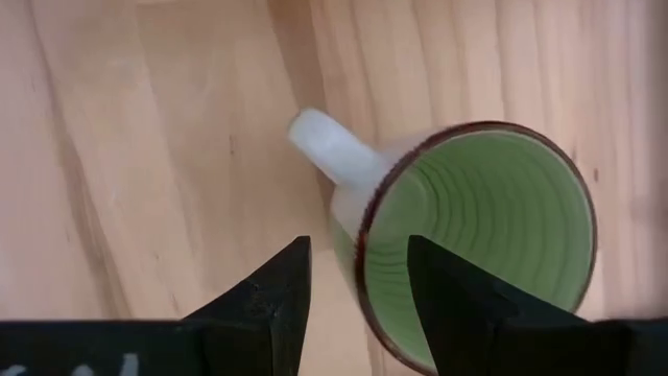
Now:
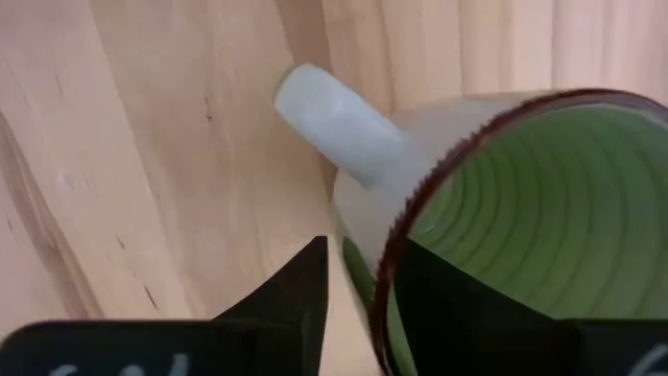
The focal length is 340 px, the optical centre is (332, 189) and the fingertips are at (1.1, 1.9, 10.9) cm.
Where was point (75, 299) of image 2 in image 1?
[110, 302]
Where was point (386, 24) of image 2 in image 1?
[370, 79]
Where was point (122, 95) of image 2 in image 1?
[167, 135]
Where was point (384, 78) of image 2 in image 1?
[369, 118]
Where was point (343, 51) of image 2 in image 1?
[337, 99]
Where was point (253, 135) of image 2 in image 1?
[265, 164]
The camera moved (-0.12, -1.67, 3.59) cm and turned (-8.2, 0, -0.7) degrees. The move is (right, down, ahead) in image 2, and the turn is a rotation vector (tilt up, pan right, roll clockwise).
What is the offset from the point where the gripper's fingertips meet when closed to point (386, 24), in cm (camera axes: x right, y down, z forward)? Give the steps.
Same point in image 1: (370, 79)
Lens distortion: small
Without the rotation = (370, 79) rotated by (8.2, 0, 0.7) degrees = (374, 23)
Shift in x = 374 - 386 = -12 px
Pixels from centre = 374 - 332 = 42 px
Depth = (focal length * move right - pixels from centre * move ahead) / shift = (340 * (-0.12) - 42 * 3.59) / (-12) = (-40.8 - 150.78) / (-12) = -191.58 / (-12) = 16.0 cm
Right of the camera = (x - centre x) * depth / focal length = (386 - 332) * 16.0 / 340 = 2.5 cm
Down from the camera = (y - centre y) * depth / focal length = (24 - 189) * 16.0 / 340 = -7.8 cm
From the fingertips = (right, down, depth) - fingertips = (2.5, -7.8, 16.0) - (1.1, 1.9, 10.9) = (1.4, -9.7, 5.1) cm
Would the fingertips close on that exact spot? no
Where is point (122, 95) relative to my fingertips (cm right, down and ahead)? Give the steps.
Same point in image 1: (167, 135)
Lens distortion: small
Without the rotation = (167, 135) rotated by (8.2, 0, 0.7) degrees = (162, 81)
Shift in x = 162 - 122 = 40 px
Pixels from centre = 162 - 332 = -170 px
Depth = (focal length * move right - pixels from centre * move ahead) / shift = (340 * (-0.12) - (-170) * 3.59) / 40 = (-40.8 - (-610.3)) / 40 = 569.5 / 40 = 14.2 cm
Right of the camera = (x - centre x) * depth / focal length = (122 - 332) * 14.2 / 340 = -8.8 cm
Down from the camera = (y - centre y) * depth / focal length = (95 - 189) * 14.2 / 340 = -3.9 cm
From the fingertips = (right, down, depth) - fingertips = (-8.8, -3.9, 14.2) - (1.1, 1.9, 10.9) = (-9.9, -5.8, 3.3) cm
Would the fingertips close on that exact spot? no
